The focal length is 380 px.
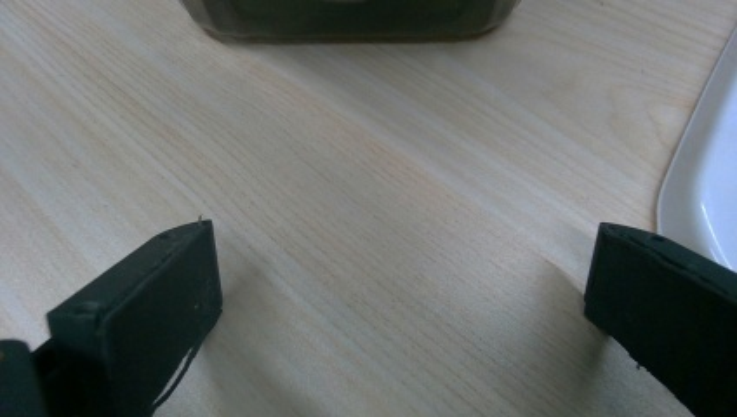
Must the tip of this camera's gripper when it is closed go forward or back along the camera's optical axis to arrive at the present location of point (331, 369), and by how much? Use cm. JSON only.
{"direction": "back", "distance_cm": 2.2}

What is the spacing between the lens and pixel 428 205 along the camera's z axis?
0.361ft

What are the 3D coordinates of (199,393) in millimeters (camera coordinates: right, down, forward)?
(-40, 44, 88)

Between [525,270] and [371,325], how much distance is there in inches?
1.73

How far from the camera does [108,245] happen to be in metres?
0.105

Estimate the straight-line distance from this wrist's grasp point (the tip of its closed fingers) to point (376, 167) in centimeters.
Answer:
2.0

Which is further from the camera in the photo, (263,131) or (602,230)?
(263,131)

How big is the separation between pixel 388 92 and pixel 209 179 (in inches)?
2.56

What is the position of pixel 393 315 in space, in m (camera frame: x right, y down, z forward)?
(0.007, 0.027, 0.096)

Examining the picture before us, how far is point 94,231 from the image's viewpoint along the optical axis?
0.107 m

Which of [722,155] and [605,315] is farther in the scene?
[722,155]

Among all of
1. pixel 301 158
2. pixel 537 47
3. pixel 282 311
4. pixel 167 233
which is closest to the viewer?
pixel 167 233

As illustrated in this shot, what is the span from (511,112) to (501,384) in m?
0.084

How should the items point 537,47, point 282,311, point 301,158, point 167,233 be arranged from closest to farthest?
1. point 167,233
2. point 282,311
3. point 301,158
4. point 537,47

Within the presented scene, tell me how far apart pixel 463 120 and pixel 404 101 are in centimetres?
2.1

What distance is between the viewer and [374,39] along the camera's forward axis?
0.141 meters

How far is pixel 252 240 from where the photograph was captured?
10.5cm

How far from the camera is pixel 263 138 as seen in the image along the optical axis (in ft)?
0.397

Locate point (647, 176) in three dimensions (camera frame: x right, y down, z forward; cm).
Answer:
(8.5, -1.0, 11.4)

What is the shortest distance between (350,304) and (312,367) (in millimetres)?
17

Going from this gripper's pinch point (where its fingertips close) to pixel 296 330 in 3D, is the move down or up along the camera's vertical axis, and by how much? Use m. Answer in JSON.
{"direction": "down", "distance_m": 0.024}

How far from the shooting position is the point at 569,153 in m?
0.118

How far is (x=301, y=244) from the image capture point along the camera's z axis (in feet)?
0.344

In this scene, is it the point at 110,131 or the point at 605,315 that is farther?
the point at 110,131

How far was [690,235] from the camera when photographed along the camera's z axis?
10.3 cm

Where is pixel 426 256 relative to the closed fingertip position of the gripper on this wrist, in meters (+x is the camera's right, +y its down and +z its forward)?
(0.007, 0.007, -0.009)
